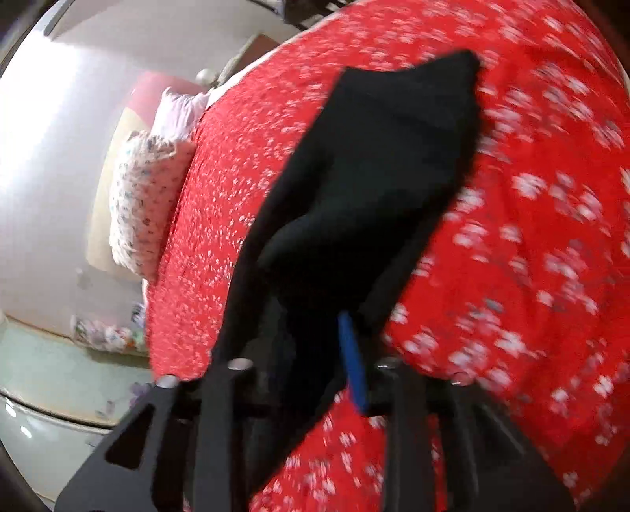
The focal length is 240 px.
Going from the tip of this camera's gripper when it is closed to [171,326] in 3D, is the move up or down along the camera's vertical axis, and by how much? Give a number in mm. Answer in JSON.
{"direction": "down", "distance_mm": 178}

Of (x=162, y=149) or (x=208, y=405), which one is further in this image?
(x=162, y=149)

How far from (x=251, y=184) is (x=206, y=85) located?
5.046 feet

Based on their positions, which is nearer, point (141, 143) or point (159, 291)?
point (141, 143)

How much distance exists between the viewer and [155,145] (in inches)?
30.69

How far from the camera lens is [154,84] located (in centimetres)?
102.5

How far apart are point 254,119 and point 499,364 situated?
1.536ft

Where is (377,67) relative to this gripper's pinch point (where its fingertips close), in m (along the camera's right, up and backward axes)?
(0.056, 0.208, -0.038)

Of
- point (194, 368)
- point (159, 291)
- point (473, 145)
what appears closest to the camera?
point (473, 145)

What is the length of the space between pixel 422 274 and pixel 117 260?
1381mm

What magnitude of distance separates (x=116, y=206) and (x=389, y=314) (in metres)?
1.22

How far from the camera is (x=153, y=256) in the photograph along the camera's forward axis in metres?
0.95

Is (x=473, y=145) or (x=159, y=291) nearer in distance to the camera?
(x=473, y=145)

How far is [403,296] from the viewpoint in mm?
115

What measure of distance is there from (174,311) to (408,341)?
2.223 feet

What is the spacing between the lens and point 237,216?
0.33 meters

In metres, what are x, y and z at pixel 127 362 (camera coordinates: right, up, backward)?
(-1.788, -1.017, -1.641)

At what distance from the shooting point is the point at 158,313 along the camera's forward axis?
0.87 m

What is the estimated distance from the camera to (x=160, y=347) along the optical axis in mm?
761

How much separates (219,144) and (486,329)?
66.5cm

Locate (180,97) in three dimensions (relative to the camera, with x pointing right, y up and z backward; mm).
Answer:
(-838, 995, -1107)

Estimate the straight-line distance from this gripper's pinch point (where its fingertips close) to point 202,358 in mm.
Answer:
316

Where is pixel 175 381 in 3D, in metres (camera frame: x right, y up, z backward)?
(-0.047, -0.042, -0.064)

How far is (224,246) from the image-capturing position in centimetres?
34.2

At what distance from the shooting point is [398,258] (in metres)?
0.12

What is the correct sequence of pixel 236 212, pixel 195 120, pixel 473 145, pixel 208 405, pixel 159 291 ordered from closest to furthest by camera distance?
1. pixel 208 405
2. pixel 473 145
3. pixel 236 212
4. pixel 159 291
5. pixel 195 120

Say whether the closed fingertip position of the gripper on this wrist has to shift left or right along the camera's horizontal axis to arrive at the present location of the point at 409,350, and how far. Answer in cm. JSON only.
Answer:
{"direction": "right", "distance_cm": 4.4}
